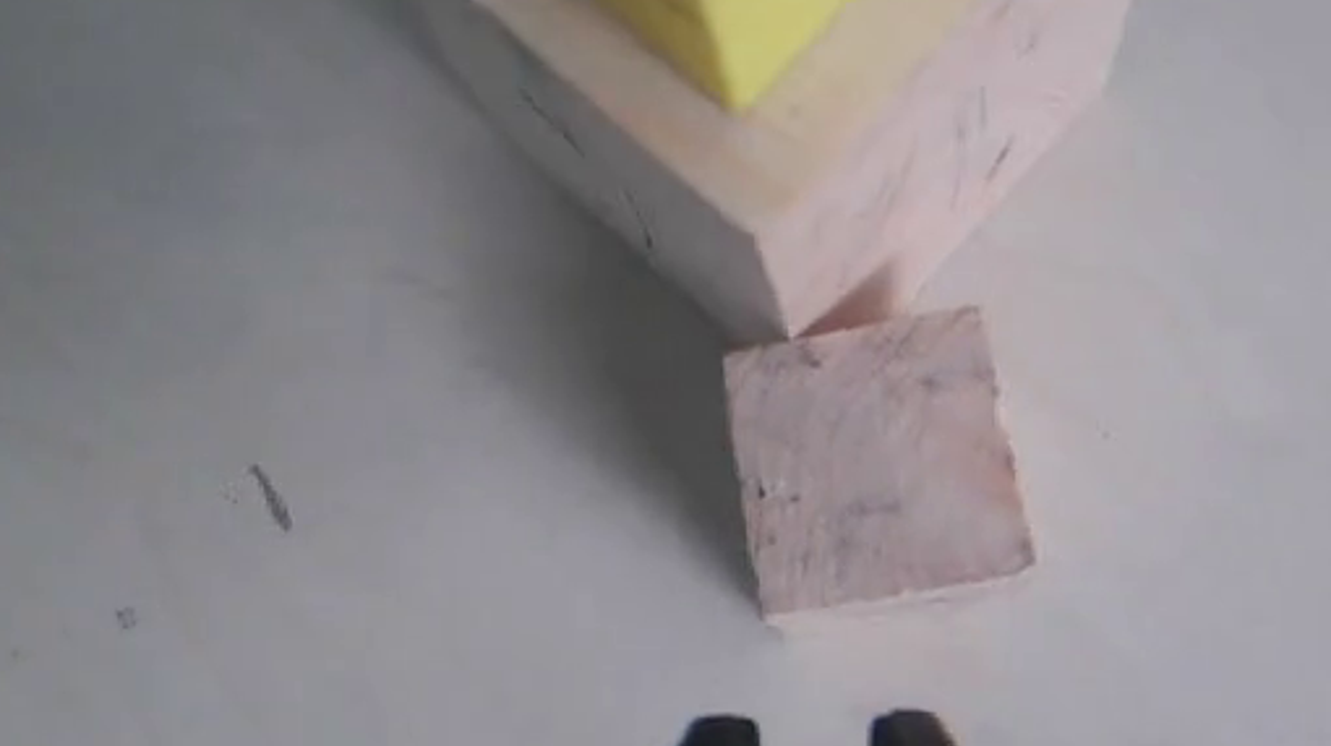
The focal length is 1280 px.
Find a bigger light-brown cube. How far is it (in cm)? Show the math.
Position in the image: (875, 465)
Endpoints: (848, 331), (901, 597)
Size in pixels = sqrt((901 - 848)^2 + (597 - 331)^2) = 271 px
Real size: about 3.8 cm
Depth = focal length * real size / size in pixels = 1280 * 3.8 / 271 = 17.9 cm
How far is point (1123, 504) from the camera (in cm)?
21.5
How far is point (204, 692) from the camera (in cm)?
22.4
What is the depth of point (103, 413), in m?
0.238
